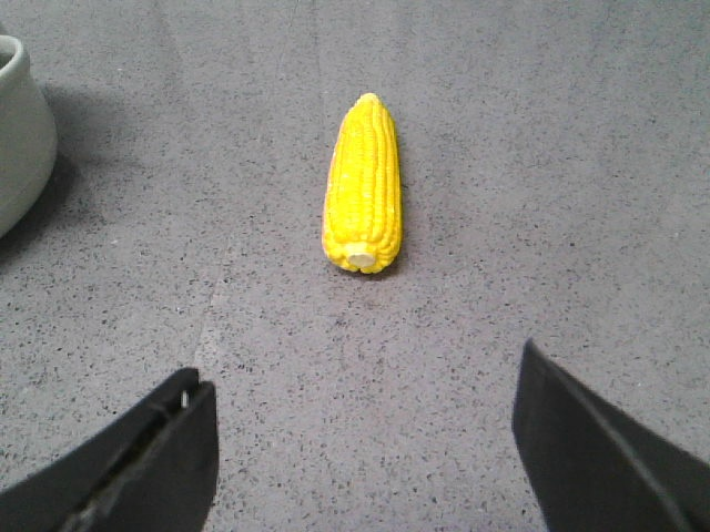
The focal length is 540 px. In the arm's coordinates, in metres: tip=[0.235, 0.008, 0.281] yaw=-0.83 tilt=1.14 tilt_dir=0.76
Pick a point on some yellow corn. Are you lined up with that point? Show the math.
Yellow corn: pixel (363, 200)
Where the gripper would land if it went straight down: below the image
Error right in the image ~ -0.001 m
Error up in the image ~ 0.207 m
Image right, in the arm's axes = (cos(yaw), sin(yaw)) = (cos(-0.83), sin(-0.83)) = (0.675, -0.738)
Image up, in the arm's axes = (-sin(yaw), cos(yaw)) = (0.738, 0.675)
Move = error right * image right + error up * image up = -0.001 * (0.675, -0.738) + 0.207 * (0.738, 0.675) = (0.152, 0.140) m
New position = tip + move = (0.235, 0.008) + (0.152, 0.140) = (0.387, 0.148) m
Distance to move = sqrt(0.152**2 + 0.140**2) = 0.207 m
Lined up (within 0.02 m)? 0.207 >= 0.02, so no
